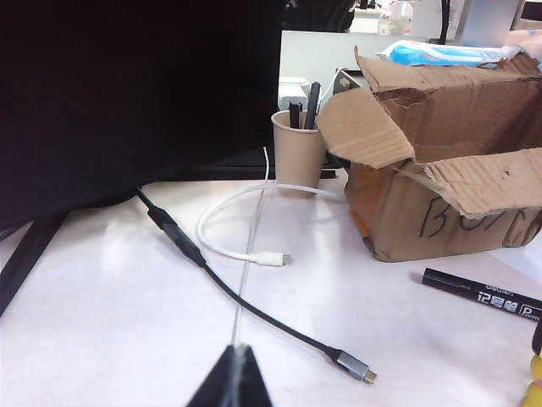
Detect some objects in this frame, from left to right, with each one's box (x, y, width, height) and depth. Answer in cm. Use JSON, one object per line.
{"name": "black monitor", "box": [0, 0, 285, 315], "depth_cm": 30.4}
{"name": "black usb-c adapter cable", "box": [136, 188, 241, 196], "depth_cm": 26.2}
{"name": "brown paper cup", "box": [271, 111, 55, 87], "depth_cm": 44.3}
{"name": "white power adapter", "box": [278, 76, 32, 34], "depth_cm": 59.1}
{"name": "black pen", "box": [289, 102, 12, 27], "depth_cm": 44.0}
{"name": "black pen", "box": [304, 82, 16, 48], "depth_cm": 45.4}
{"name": "brown cardboard box", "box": [318, 54, 224, 207], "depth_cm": 43.0}
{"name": "black pen", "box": [423, 268, 119, 53], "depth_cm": 32.3}

